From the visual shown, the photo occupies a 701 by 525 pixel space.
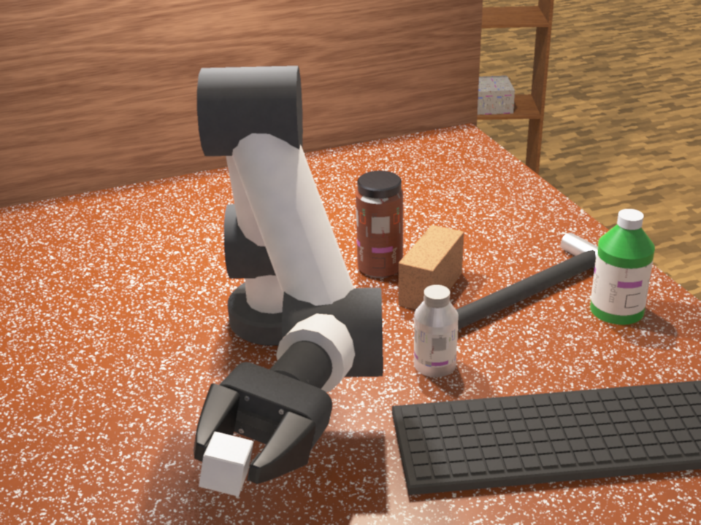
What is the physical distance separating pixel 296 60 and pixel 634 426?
0.882 meters

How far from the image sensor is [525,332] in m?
1.199

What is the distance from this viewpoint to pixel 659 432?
100.6 centimetres

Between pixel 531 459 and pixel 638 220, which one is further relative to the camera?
pixel 638 220

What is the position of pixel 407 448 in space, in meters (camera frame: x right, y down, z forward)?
(0.061, 0.200, 1.000)

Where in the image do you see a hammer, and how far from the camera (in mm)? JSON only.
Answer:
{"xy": [533, 281], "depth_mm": 1256}

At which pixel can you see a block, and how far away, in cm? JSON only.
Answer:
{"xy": [225, 464], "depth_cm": 75.4}

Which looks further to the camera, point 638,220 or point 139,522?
point 638,220

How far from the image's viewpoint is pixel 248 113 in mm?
963

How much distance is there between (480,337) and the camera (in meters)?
1.192

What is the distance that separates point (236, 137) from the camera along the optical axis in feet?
3.200

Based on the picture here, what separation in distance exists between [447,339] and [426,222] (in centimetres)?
38.7

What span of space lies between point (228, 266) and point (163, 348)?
0.479 ft

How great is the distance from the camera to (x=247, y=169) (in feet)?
3.219

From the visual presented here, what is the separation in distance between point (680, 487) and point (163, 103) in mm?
1008

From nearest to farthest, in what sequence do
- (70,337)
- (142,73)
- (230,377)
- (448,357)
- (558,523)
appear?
(230,377)
(558,523)
(448,357)
(70,337)
(142,73)

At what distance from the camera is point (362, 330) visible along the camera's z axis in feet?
3.128

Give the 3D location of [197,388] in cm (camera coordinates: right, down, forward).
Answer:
(-18.4, 15.2, 111.8)

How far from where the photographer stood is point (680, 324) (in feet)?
3.953
